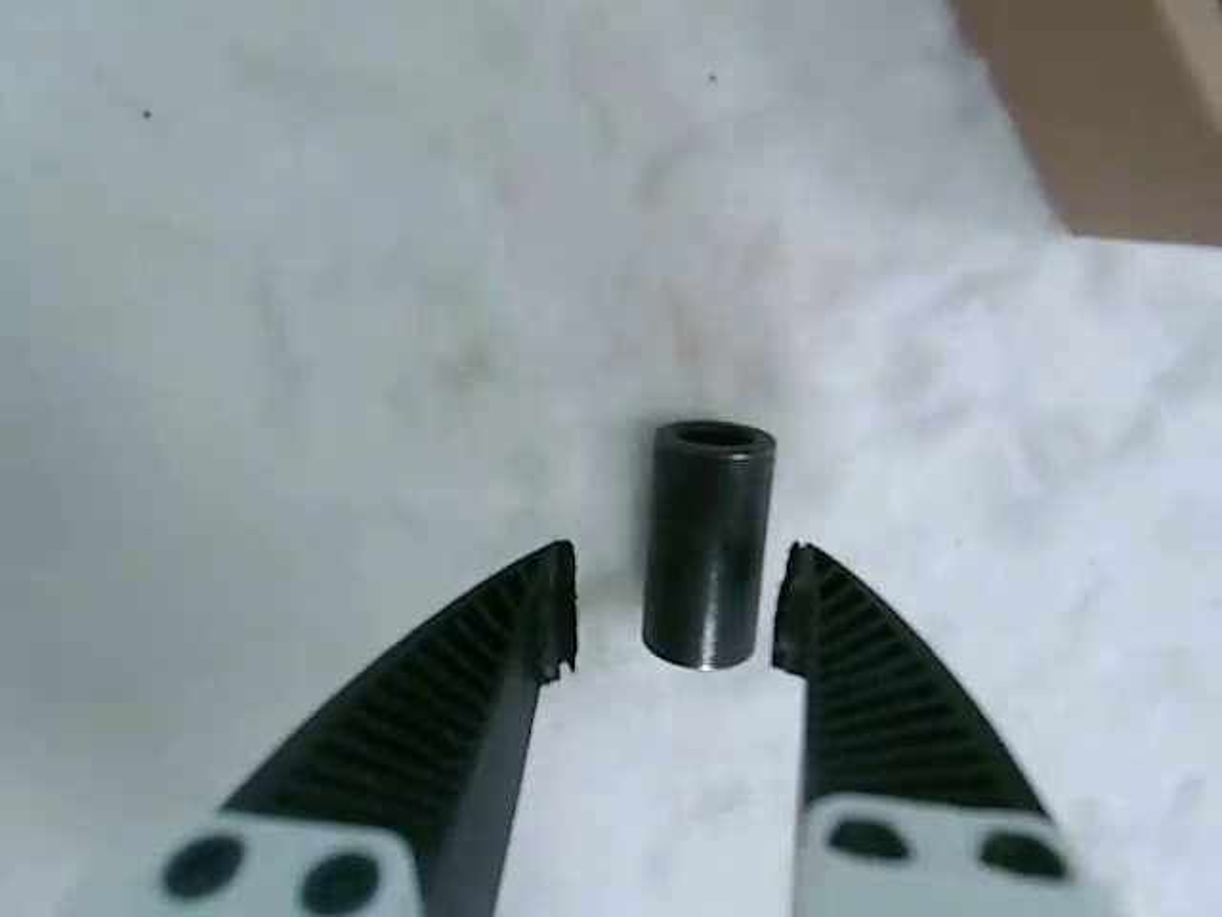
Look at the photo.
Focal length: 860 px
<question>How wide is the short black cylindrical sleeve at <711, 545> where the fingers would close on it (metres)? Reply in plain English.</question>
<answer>The real-world width of the short black cylindrical sleeve at <711, 545> is close to 0.017 m.</answer>
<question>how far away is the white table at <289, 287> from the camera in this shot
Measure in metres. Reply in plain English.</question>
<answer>The camera depth at the white table at <289, 287> is 0.126 m.</answer>
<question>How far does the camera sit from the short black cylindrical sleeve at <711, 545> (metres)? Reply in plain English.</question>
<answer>The estimated depth of the short black cylindrical sleeve at <711, 545> from the camera is 0.120 m.</answer>
